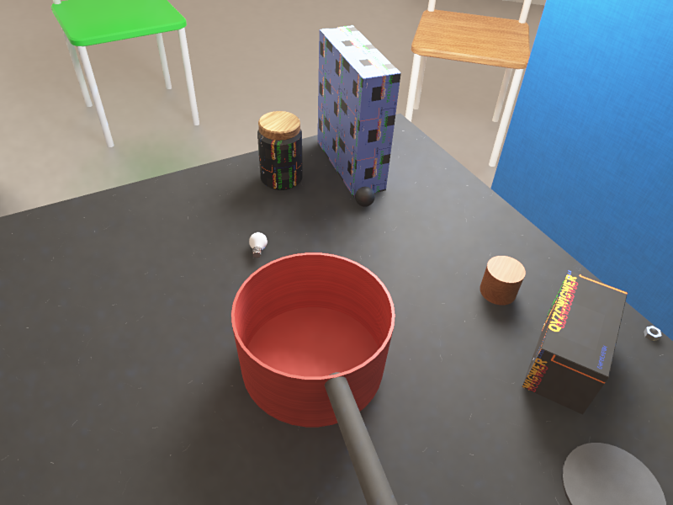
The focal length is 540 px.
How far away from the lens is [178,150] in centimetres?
227.2

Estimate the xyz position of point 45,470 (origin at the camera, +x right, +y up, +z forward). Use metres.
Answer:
(-0.285, -0.213, 0.526)

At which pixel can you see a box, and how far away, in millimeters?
[356,107], 756 millimeters

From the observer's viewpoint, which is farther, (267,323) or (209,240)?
(209,240)

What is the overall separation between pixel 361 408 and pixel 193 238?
0.354 metres

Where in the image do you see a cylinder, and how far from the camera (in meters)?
[502,280], 0.674 meters

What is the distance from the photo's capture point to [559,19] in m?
1.051

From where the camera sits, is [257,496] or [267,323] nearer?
[257,496]

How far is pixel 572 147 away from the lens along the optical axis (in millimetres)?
1120

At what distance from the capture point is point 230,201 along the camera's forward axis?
83.4 centimetres

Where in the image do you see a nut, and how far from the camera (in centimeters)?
(654, 331), 67.5 centimeters

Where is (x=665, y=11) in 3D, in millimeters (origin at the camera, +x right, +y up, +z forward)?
(534, 392, 873)

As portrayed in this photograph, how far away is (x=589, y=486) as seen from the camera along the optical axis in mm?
531

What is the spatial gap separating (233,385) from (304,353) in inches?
3.45

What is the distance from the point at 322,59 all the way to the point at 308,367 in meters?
0.488

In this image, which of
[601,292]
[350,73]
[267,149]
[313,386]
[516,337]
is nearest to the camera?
[313,386]

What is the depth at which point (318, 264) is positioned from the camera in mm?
631

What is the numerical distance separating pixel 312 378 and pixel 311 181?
44.4 cm

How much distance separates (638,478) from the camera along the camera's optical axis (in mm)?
538

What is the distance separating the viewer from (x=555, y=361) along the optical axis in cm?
56.3
